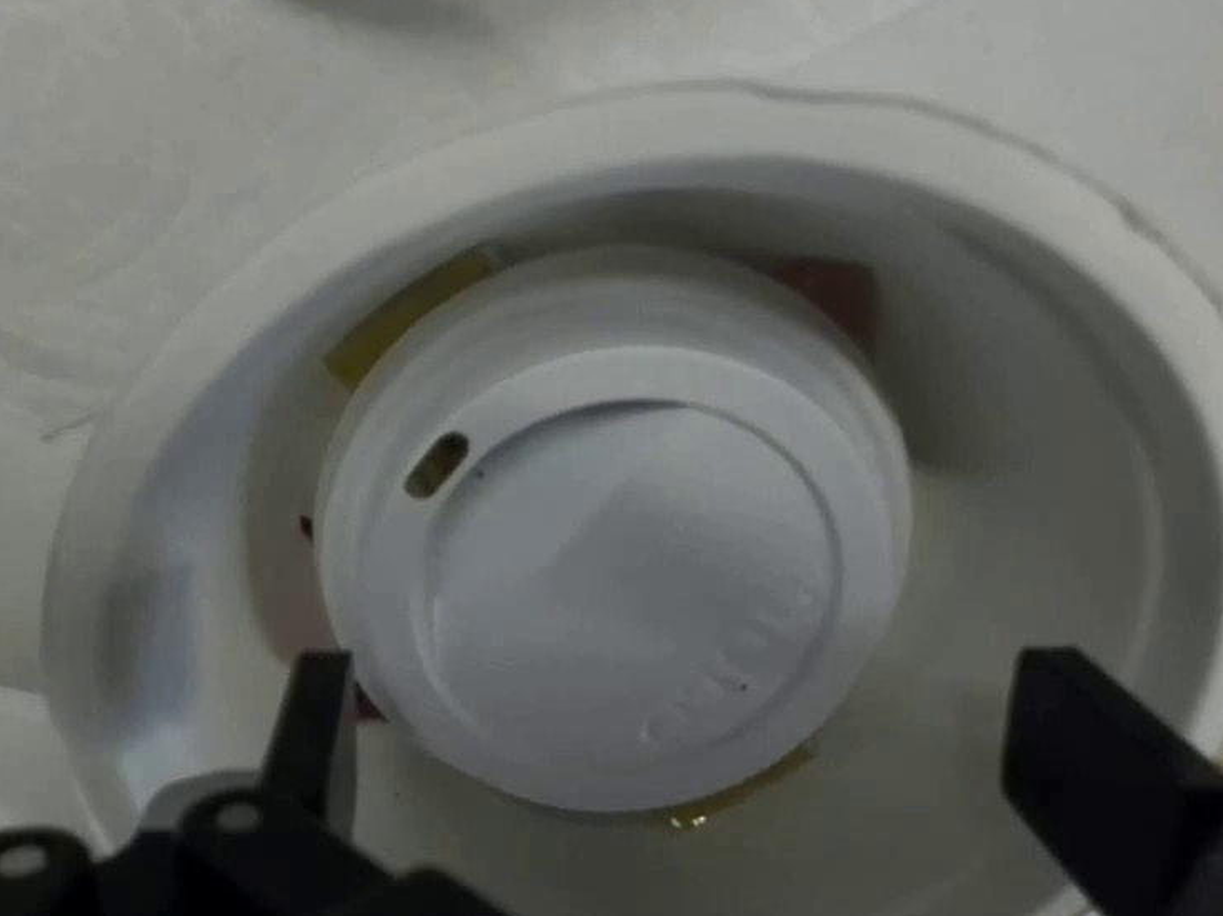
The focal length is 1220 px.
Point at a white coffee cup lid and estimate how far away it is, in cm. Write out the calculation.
Position in the image: (617, 487)
Edges: (319, 529), (907, 529)
Span in pixels = 907 - 319 = 588 px
Physical span ≈ 8.5 cm
Distance from the camera = focal length × physical span / span in pixels = 1220 × 8.5 / 588 = 17.6 cm
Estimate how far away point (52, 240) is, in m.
0.168
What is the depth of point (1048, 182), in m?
0.121
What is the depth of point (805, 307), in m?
0.172
